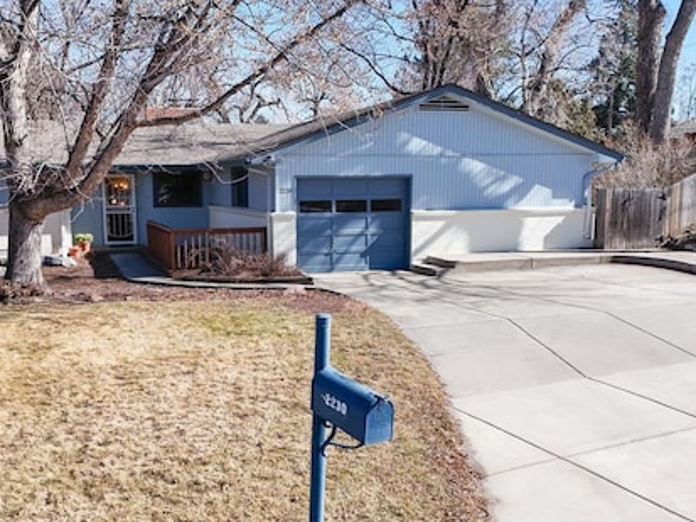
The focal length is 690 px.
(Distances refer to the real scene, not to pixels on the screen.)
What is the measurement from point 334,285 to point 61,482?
28.0ft

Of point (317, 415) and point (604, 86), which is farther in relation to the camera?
point (604, 86)

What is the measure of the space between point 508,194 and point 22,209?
1047cm

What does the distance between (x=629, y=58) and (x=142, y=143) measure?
104 ft

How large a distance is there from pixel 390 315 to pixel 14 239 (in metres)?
6.34

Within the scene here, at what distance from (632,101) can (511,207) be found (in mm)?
28919

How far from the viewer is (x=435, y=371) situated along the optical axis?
7659mm

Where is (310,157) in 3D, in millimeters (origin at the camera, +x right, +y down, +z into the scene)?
(-772, -2122, 14261)

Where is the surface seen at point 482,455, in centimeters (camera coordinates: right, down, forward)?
(107, 156, 566)

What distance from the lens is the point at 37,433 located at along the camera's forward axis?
5282 millimetres

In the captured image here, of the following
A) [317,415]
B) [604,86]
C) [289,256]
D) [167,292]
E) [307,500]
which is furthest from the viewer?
[604,86]

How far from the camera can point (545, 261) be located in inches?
602

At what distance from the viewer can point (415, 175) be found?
50.1 feet

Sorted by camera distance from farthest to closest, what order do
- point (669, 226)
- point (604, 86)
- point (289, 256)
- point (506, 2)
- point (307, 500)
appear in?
point (604, 86) → point (506, 2) → point (669, 226) → point (289, 256) → point (307, 500)

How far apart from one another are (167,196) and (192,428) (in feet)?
46.3

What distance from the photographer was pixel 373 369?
24.1ft

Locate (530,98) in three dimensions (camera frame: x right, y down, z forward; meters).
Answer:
(7.76, -6.98, 30.88)

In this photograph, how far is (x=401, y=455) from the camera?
5.43 metres

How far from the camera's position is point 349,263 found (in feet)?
49.2

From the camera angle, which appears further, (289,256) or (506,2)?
(506,2)

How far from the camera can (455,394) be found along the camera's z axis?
703cm

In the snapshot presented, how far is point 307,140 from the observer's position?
1399cm

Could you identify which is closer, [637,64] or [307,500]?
[307,500]
